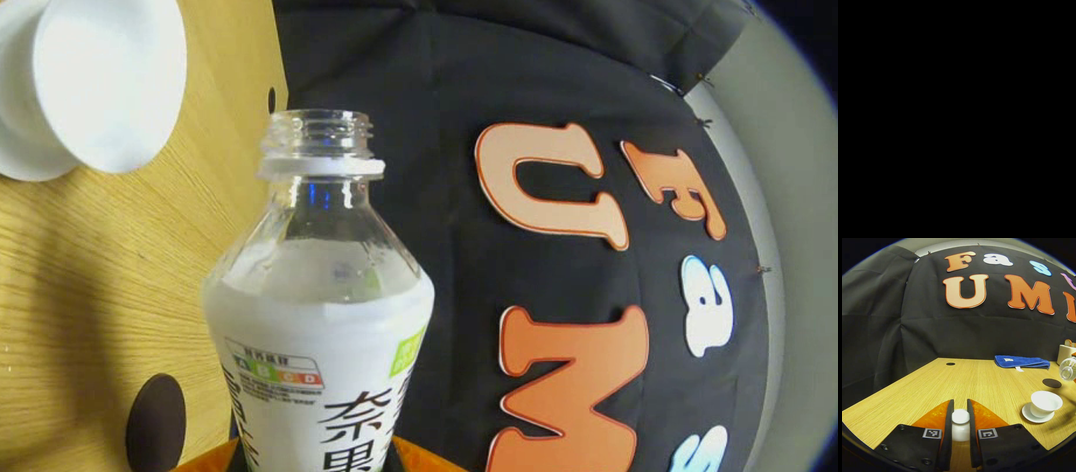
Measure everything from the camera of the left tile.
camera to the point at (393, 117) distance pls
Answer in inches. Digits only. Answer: 24.1
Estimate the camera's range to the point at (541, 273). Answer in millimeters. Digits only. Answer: 568
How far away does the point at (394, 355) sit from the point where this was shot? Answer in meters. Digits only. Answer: 0.077
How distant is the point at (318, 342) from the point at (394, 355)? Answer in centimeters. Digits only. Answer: 1.9
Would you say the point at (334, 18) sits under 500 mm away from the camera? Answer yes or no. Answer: No.
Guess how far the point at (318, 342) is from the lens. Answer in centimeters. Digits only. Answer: 6.6
